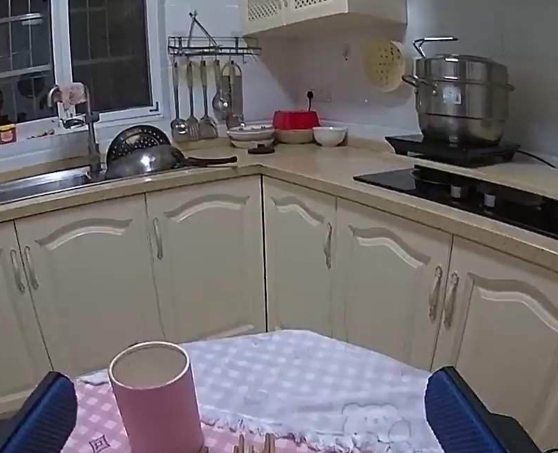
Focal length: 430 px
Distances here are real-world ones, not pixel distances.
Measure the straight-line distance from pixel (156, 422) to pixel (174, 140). about 1.69 m
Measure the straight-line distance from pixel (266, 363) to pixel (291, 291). about 0.98 m
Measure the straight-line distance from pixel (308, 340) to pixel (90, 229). about 0.91 m
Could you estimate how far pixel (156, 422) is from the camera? about 0.36 m
